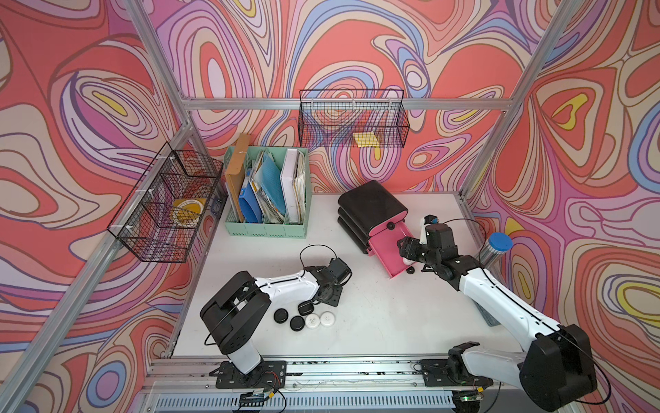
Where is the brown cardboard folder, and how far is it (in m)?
(235, 173), 0.821 m
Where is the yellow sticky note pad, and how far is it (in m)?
(367, 139), 0.930 m
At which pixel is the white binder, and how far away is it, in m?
(287, 179), 0.916 m
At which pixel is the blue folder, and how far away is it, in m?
(251, 209), 0.953 m
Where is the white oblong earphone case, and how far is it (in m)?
(340, 328), 0.838 m
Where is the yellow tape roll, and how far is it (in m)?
(184, 212), 0.711 m
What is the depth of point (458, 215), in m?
1.168
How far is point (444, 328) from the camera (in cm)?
84.3
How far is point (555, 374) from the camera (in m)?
0.398
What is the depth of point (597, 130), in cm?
63.5
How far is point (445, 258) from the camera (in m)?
0.641
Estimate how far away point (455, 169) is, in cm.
116.3
